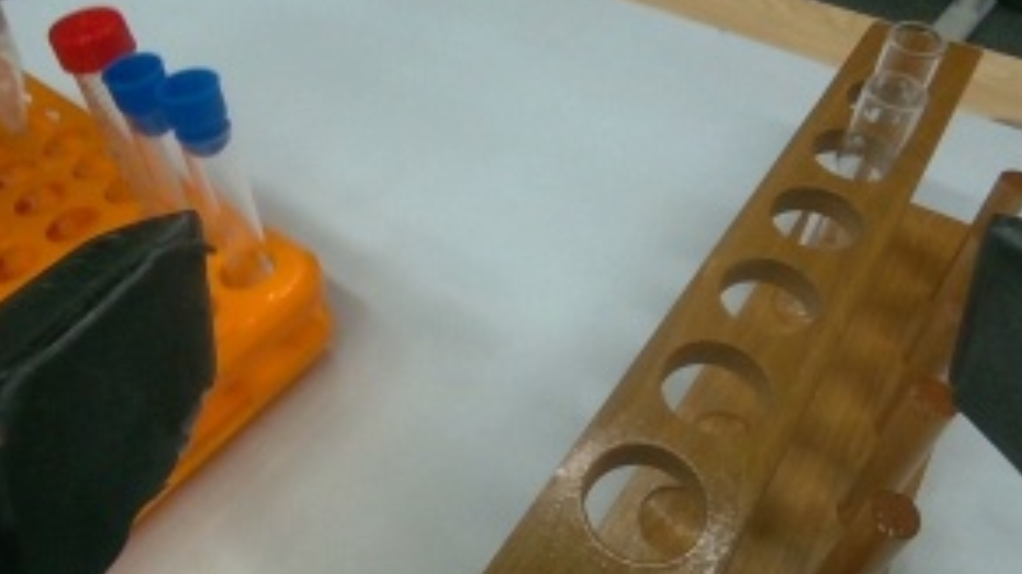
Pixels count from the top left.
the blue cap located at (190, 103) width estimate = 1.5 centimeters
